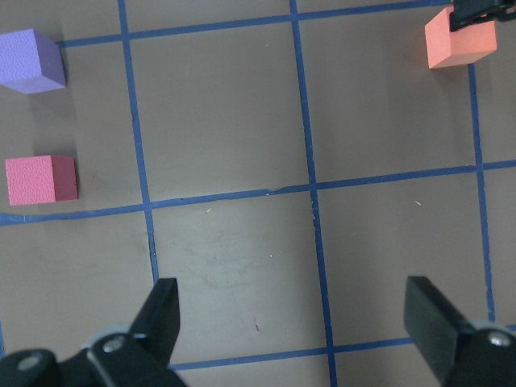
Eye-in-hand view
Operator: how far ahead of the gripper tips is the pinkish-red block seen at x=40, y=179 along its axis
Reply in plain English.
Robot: 320 mm.
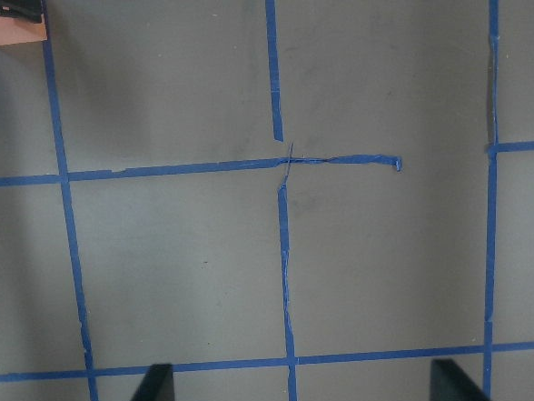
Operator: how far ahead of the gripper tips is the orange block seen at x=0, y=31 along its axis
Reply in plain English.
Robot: 271 mm.
